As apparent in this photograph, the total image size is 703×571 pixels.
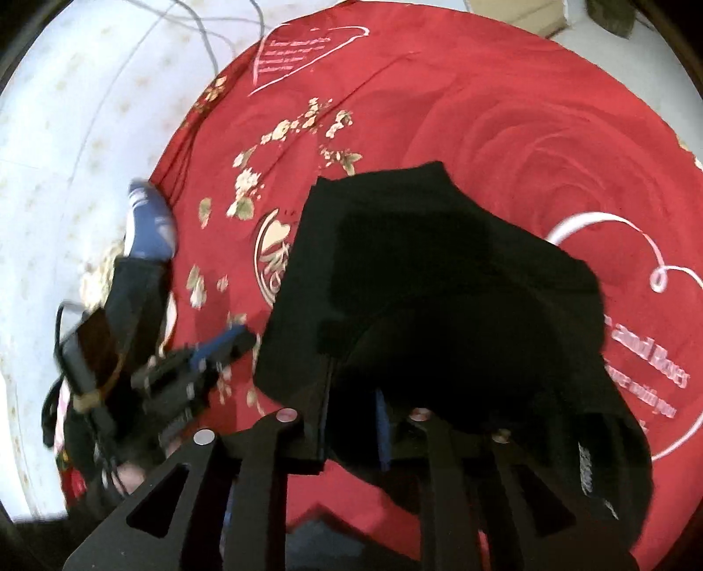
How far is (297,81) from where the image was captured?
0.948ft

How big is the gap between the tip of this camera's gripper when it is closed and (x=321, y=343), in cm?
8.0

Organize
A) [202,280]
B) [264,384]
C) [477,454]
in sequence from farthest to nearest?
1. [202,280]
2. [264,384]
3. [477,454]

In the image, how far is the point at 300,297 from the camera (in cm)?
21.9

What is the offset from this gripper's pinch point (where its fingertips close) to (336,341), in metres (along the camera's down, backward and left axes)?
(-0.001, -0.070, 0.011)

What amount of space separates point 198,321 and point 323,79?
36.6 centimetres

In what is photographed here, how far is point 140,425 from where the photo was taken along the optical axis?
0.413 ft

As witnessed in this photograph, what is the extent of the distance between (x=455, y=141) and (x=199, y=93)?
0.51 meters

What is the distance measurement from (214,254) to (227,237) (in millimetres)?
33

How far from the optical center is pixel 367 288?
187 millimetres

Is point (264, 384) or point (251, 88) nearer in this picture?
point (264, 384)

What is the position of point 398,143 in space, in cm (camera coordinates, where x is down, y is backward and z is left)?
(-13.0, -20.4, -4.2)

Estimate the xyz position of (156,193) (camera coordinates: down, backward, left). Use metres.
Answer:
(-0.209, -0.421, 0.396)

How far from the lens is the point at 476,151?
16.9 centimetres

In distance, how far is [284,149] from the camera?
0.912ft

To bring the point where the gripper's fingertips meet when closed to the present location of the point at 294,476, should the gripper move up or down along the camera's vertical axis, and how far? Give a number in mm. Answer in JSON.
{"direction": "down", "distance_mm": 152}

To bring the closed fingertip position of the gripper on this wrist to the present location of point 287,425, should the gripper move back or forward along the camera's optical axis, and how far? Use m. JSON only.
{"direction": "back", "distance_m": 0.055}

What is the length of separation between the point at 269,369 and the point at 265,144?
27.4 cm

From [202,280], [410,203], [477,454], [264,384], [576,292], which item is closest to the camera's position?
[477,454]

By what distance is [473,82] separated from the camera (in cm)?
16.9

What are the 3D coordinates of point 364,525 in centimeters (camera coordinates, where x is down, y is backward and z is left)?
(21.5, -18.3, -1.4)

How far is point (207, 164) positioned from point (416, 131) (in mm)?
358

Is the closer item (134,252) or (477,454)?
(477,454)

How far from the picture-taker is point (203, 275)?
13.29 inches

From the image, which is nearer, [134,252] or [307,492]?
[307,492]

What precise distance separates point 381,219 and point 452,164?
7.3 cm

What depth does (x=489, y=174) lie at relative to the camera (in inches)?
6.45
